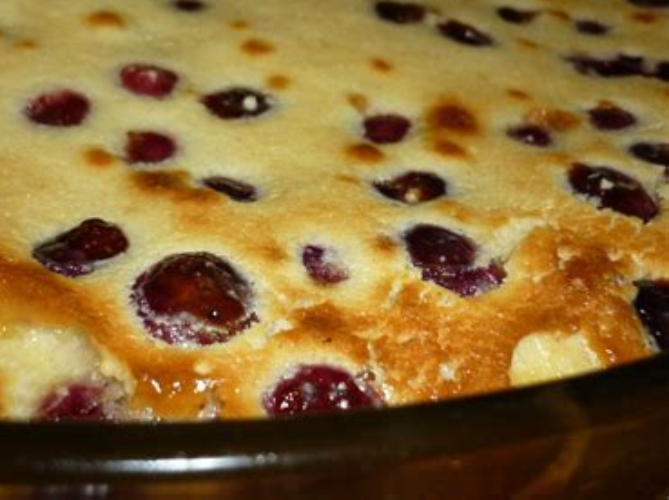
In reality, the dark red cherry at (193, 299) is 2.0 cm wide.
